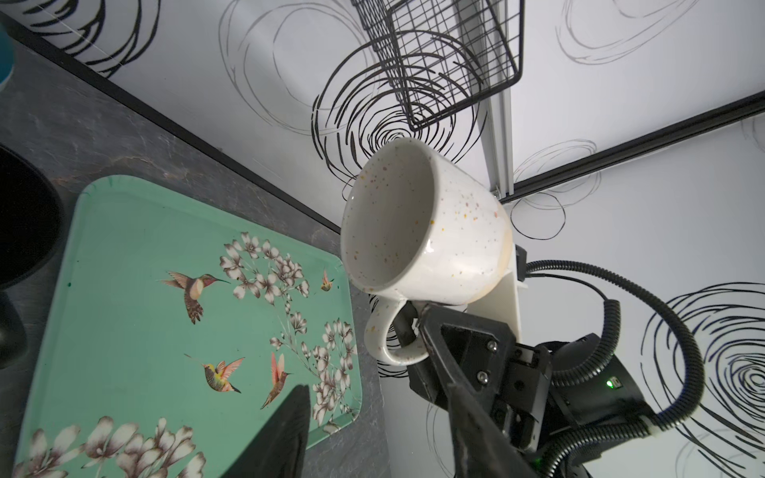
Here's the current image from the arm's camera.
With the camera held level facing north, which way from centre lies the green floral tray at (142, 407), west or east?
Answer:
West
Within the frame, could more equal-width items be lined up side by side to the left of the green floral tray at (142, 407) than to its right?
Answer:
No
